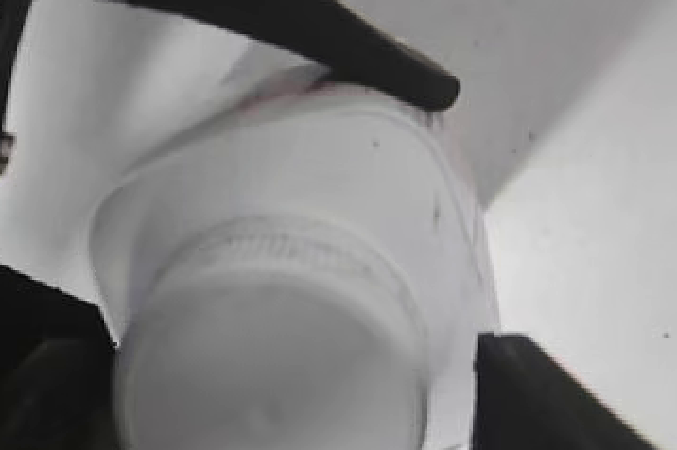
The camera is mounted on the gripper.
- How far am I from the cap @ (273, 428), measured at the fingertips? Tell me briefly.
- Measured at the fingertips, my distance to the cap @ (273, 428) is 0.009 meters.
